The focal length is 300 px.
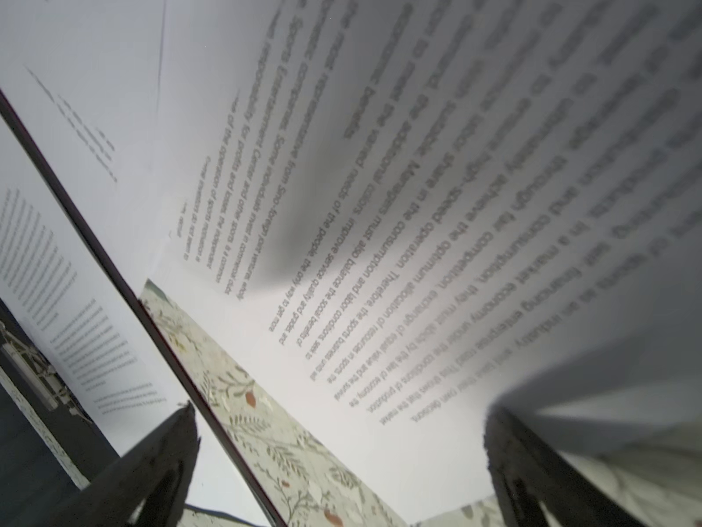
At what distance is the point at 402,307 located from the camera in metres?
0.10

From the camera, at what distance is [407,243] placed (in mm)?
86

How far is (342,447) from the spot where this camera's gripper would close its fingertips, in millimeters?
52

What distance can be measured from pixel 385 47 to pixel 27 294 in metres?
0.34

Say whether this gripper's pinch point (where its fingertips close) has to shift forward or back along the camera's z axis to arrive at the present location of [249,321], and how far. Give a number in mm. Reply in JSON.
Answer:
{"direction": "forward", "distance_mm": 36}

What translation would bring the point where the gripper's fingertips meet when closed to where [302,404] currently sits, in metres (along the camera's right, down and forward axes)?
(-0.019, 0.013, 0.043)

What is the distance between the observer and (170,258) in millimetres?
139

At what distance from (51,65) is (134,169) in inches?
2.18

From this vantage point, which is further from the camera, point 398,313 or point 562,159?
point 398,313

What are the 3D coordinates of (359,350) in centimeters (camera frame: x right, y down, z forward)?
(0.3, 3.0, 11.0)

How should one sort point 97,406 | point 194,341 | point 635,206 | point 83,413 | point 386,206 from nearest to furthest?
1. point 635,206
2. point 386,206
3. point 194,341
4. point 97,406
5. point 83,413

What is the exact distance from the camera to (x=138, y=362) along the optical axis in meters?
0.20

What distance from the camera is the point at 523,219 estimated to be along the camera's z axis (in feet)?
0.23

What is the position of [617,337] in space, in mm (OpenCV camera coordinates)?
(63, 16, 72)

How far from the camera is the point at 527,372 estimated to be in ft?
0.28

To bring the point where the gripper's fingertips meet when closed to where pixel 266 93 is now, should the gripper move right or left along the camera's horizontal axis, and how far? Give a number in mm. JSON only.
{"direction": "left", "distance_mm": 22}

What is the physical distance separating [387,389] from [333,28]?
107 mm

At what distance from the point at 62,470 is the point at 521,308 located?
0.87m

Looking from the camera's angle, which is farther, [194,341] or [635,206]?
[194,341]

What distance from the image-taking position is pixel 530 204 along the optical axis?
6.9 cm

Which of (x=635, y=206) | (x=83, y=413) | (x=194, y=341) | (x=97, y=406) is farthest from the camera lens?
(x=83, y=413)

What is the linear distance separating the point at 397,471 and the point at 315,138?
0.13m

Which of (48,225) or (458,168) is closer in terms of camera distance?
(458,168)

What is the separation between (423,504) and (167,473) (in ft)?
0.34

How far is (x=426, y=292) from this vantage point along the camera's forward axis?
0.09m

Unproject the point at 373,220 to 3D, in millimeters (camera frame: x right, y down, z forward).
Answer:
(6, -12, 87)

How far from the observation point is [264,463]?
0.18 m
